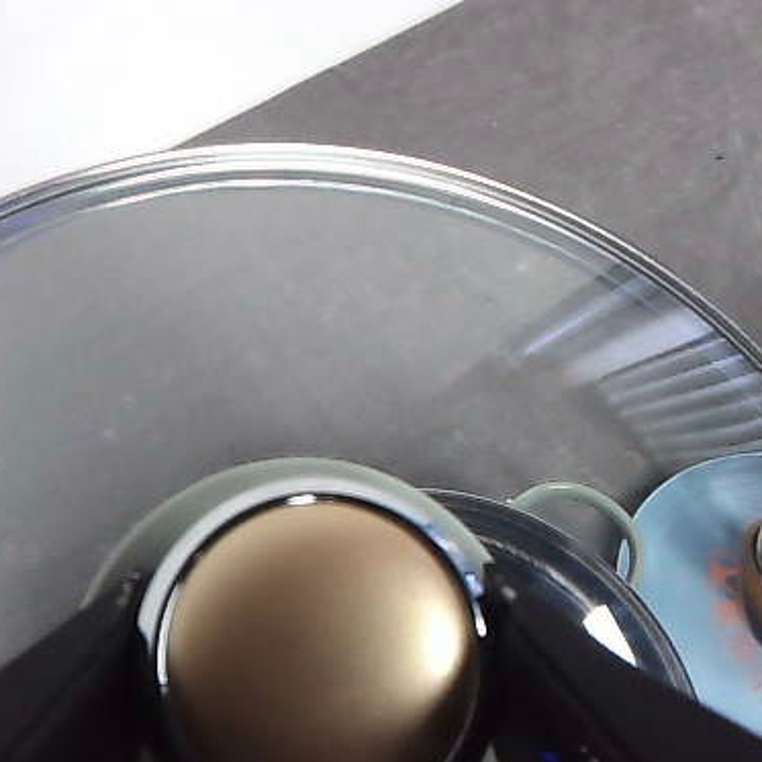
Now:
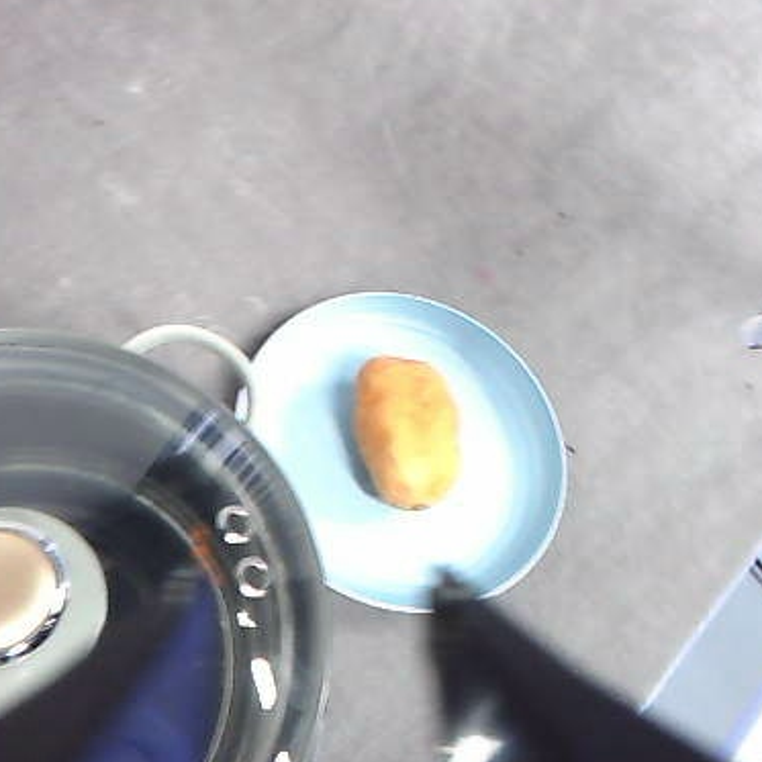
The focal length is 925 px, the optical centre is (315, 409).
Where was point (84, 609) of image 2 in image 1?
hidden
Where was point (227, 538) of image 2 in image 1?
hidden
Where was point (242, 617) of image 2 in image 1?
out of view
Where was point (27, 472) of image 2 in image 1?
hidden
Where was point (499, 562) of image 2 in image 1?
out of view
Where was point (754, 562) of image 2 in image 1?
out of view
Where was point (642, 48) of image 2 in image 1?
out of view
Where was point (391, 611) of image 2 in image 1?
out of view
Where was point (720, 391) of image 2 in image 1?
out of view
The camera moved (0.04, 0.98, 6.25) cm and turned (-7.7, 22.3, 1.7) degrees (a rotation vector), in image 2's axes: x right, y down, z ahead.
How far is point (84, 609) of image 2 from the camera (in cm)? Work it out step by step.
Same point in image 1: hidden, so can't triangulate
Depth by eye ≈ 31.1 cm
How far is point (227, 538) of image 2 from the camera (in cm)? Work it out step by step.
Same point in image 1: hidden, so can't triangulate
Depth by eye ≈ 37.3 cm
